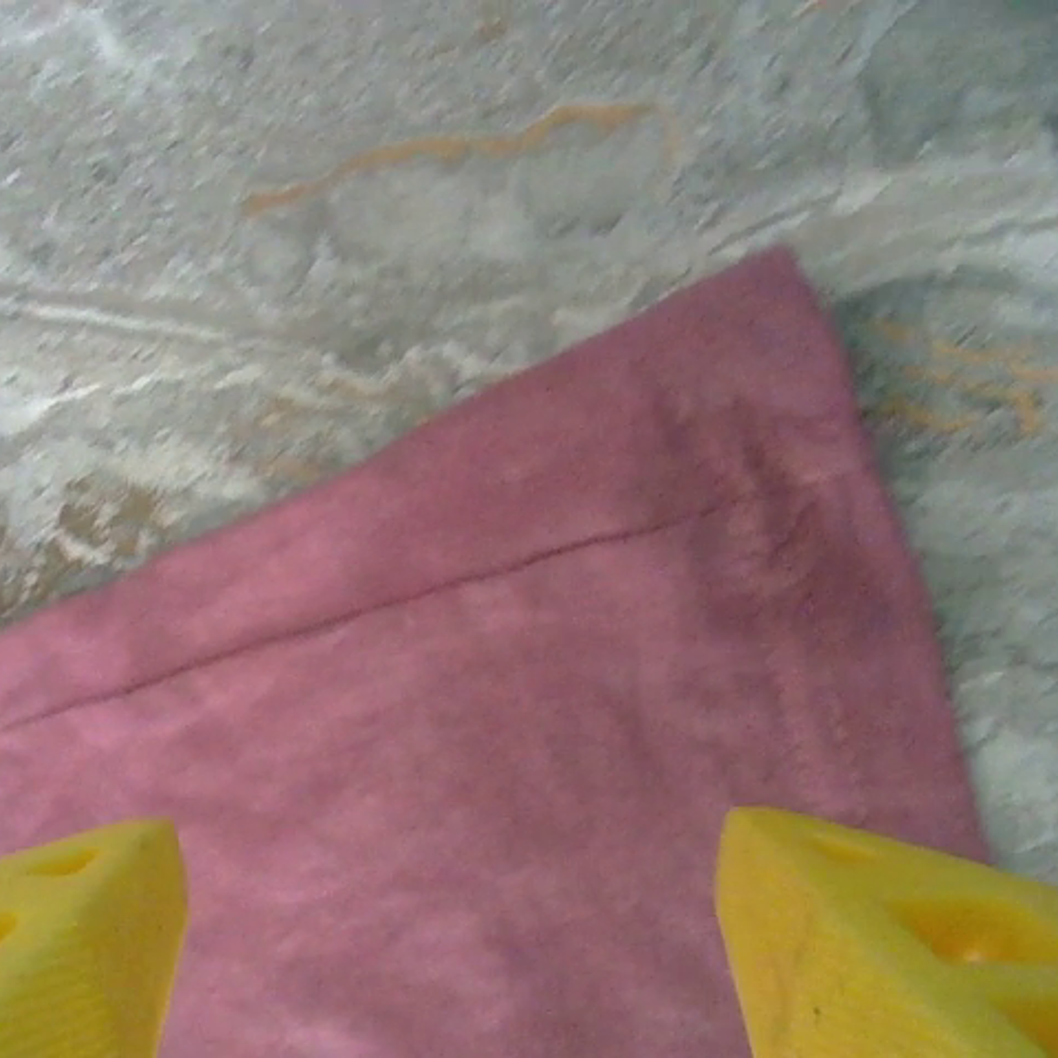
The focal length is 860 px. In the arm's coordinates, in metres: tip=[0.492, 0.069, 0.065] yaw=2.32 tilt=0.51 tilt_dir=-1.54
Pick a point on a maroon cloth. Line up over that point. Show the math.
Maroon cloth: at (446, 710)
Spot straight below the gripper: (561, 724)
Offset right in the picture ≈ -0.019 m
Offset up in the picture ≈ 0.000 m
Picture right, in the arm's axes = (cos(yaw), sin(yaw)) = (cos(2.32), sin(2.32)) = (-0.681, 0.732)
Picture up, in the arm's axes = (-sin(yaw), cos(yaw)) = (-0.732, -0.681)
Move = offset right * picture right + offset up * picture up = -0.019 * (-0.681, 0.732) + 0.000 * (-0.732, -0.681) = (0.013, -0.014) m
New position = tip + move = (0.492, 0.069) + (0.013, -0.014) = (0.505, 0.055) m
Distance to move = sqrt(0.013^2 + (-0.014)^2) = 0.019 m
Lined up already (within 0.02 m)? 0.019 < 0.02, so yes
